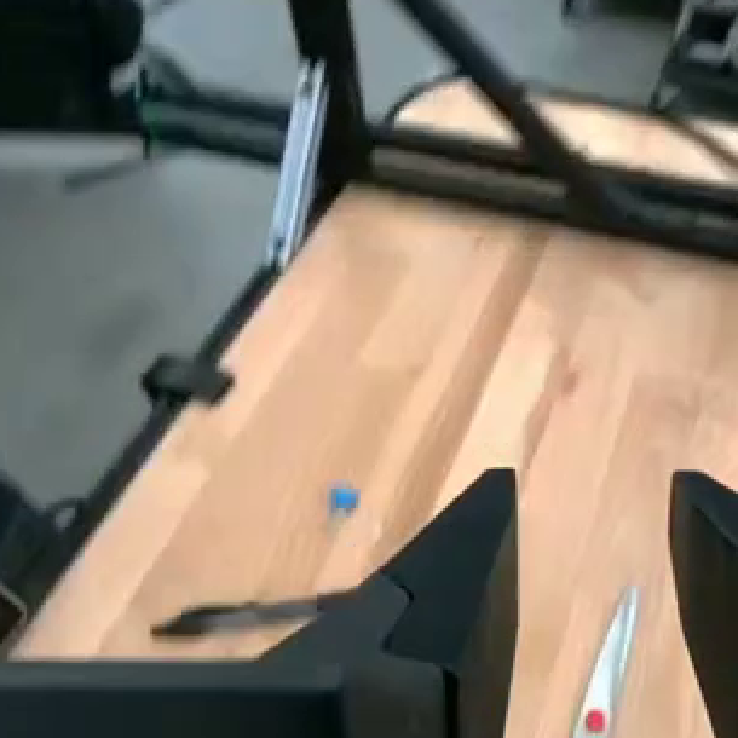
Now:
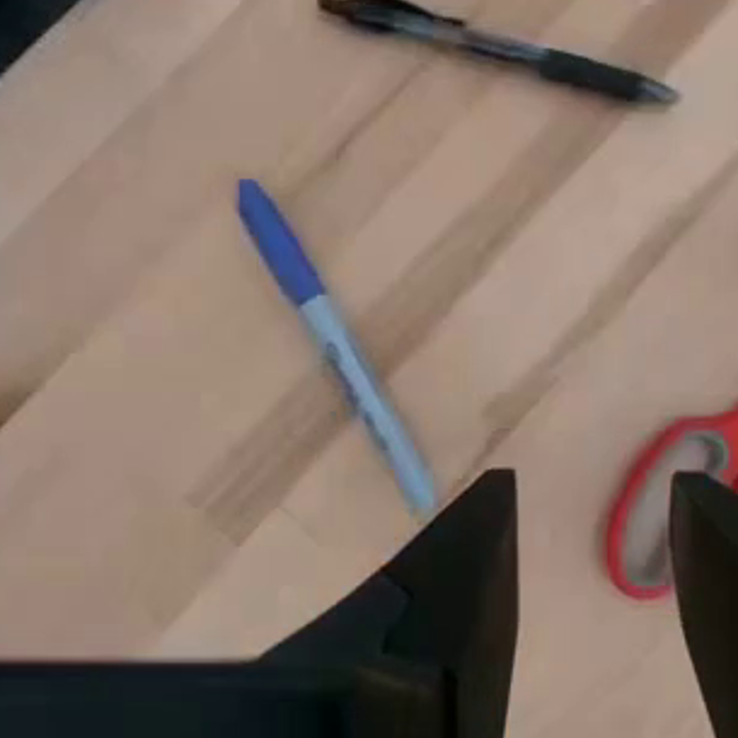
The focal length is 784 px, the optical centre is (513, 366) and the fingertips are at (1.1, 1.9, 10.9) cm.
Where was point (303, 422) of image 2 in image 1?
out of view
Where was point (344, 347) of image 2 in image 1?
out of view
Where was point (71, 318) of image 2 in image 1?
out of view
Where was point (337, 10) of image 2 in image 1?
[164, 632]
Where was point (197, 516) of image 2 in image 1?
out of view
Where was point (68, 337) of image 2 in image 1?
out of view
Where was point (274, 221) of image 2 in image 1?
out of view
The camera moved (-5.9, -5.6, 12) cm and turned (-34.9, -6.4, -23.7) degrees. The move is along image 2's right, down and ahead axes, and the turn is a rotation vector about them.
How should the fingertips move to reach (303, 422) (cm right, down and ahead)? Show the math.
Same point in image 1: out of view, so can't triangulate
Depth ≈ 29.3 cm
Right of the camera = (x - centre x) × depth / focal length = (303 - 513) × 29.3 / 784 = -7.8 cm
Down from the camera = (y - centre y) × depth / focal length = (422 - 366) × 29.3 / 784 = 2.1 cm
From the fingertips = (right, down, depth) - fingertips = (-7.8, 2.1, 29.3) - (1.1, 1.9, 10.9) = (-8.9, 0.2, 18.4) cm
Between the fingers? no
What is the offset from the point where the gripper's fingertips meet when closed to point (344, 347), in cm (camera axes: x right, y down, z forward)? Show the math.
Same point in image 1: out of view, so can't triangulate
Depth ≈ 28.6 cm
Right of the camera = (x - centre x) × depth / focal length = (344 - 513) × 28.6 / 784 = -6.2 cm
Down from the camera = (y - centre y) × depth / focal length = (347 - 366) × 28.6 / 784 = -0.7 cm
From the fingertips = (right, down, depth) - fingertips = (-6.2, -0.7, 28.6) - (1.1, 1.9, 10.9) = (-7.3, -2.6, 17.7) cm
Between the fingers? no
